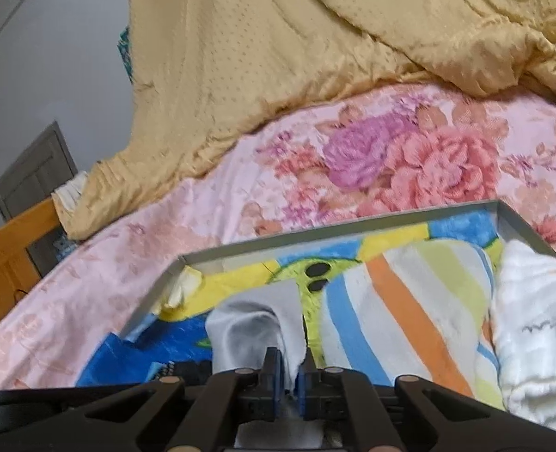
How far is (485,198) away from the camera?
324 mm

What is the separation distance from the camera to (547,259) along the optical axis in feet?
0.483

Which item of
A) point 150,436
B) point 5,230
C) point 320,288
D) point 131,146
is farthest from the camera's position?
point 131,146

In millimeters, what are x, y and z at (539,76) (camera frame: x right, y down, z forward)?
(350, -222, 333)

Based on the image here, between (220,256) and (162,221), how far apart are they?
0.135 metres

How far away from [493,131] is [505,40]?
131 mm

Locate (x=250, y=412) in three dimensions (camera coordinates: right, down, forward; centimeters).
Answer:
(-0.8, 5.0, 8.4)

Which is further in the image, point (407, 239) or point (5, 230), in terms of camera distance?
point (5, 230)

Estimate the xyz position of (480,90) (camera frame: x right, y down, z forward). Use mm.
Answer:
(270, -193, 380)

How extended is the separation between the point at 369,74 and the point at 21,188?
6.122 ft

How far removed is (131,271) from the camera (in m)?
0.353

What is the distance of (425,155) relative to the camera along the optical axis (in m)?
0.389

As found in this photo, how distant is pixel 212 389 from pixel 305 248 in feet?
0.905

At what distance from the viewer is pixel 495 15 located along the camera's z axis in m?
0.445

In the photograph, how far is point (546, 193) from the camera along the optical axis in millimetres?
275

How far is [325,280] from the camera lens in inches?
12.06

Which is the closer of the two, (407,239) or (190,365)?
(190,365)

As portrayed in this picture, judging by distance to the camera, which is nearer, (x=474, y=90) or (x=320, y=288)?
(x=320, y=288)

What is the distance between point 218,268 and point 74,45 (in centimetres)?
131.7

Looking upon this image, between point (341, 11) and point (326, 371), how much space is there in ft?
2.215

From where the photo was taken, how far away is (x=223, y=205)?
1.518 ft

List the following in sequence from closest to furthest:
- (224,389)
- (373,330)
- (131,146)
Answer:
(224,389)
(373,330)
(131,146)

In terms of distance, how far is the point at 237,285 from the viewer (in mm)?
346
